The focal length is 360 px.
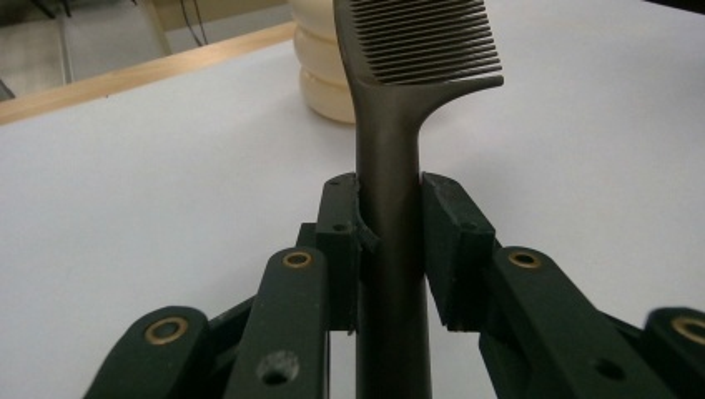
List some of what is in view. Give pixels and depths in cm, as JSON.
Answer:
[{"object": "cup", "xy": [321, 67], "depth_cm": 25.8}]

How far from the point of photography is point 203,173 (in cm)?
25.6

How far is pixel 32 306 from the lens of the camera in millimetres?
188

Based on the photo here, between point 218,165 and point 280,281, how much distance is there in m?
0.218

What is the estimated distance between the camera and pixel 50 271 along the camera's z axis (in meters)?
0.202

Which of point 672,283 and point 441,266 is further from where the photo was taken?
point 672,283

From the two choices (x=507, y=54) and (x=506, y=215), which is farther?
(x=507, y=54)

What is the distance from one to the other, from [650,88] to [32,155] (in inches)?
20.24

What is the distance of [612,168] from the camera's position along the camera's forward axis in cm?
24.7

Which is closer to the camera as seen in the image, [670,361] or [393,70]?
[670,361]

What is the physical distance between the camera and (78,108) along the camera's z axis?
319 millimetres

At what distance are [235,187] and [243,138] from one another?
5.4 cm

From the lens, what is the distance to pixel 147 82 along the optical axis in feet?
1.250

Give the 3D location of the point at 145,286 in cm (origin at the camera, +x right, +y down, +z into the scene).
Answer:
(-11.2, 4.7, 19.4)

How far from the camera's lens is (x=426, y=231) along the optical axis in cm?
9.0

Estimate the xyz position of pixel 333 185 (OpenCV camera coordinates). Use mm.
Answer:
(-5, -4, 98)

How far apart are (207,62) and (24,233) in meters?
0.260

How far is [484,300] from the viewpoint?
7.8cm
